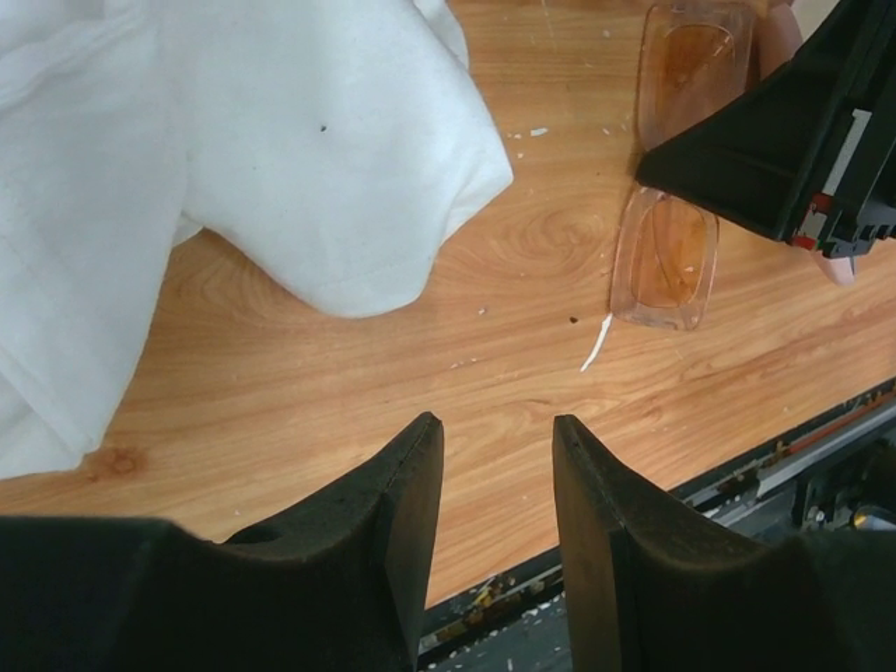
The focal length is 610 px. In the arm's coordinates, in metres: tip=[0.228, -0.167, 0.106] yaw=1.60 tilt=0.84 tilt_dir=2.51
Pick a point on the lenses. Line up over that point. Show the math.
Lenses: at (665, 258)
Going straight down, the gripper lands at: (349, 336)
Offset right in the picture ≈ 0.173 m
Offset up in the picture ≈ 0.022 m
Picture right, in the arm's axes = (cos(yaw), sin(yaw)) = (cos(1.60), sin(1.60)) = (-0.029, 1.000)
Picture up, in the arm's axes = (-sin(yaw), cos(yaw)) = (-1.000, -0.029)
Move = offset right × picture right + offset up × picture up = 0.173 × (-0.029, 1.000) + 0.022 × (-1.000, -0.029) = (-0.027, 0.172) m
Goal = tip + move = (0.228, -0.167) + (-0.027, 0.172) = (0.201, 0.005) m
Distance to move = √((-0.027)² + 0.172²) = 0.174 m
Lined up already (within 0.02 m)? 0.174 ≥ 0.02, so no
